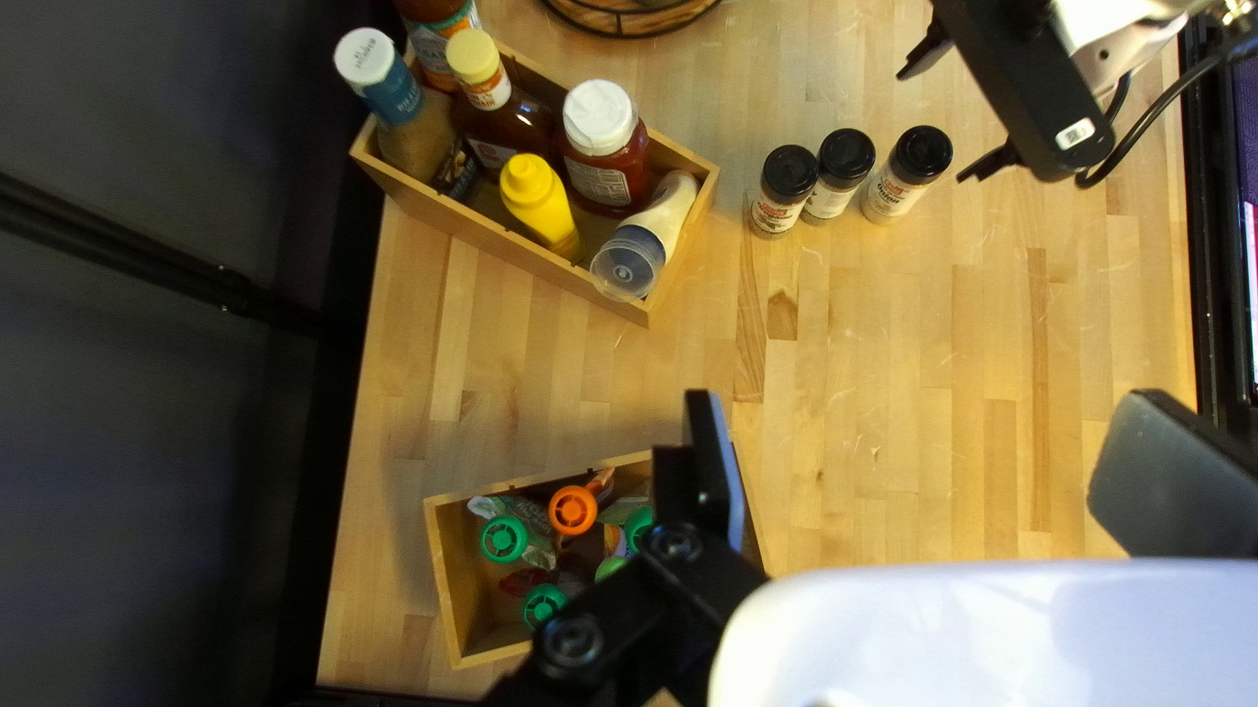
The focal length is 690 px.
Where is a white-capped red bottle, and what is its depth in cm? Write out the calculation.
Location: (606, 152)
Endpoints: (561, 148), (647, 148)
Span in pixels = 647 - 561 = 86 px
Physical span ≈ 6.8 cm
Distance from the camera = focal length × physical span / span in pixels = 690 × 6.8 / 86 = 54.6 cm
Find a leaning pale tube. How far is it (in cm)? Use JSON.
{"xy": [667, 211], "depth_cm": 56.8}
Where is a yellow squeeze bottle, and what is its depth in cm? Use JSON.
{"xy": [537, 197], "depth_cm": 52.3}
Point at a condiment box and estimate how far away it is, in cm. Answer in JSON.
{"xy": [447, 217], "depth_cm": 60.7}
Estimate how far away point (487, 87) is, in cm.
49.1
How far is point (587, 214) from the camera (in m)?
0.651
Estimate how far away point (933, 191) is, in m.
0.656
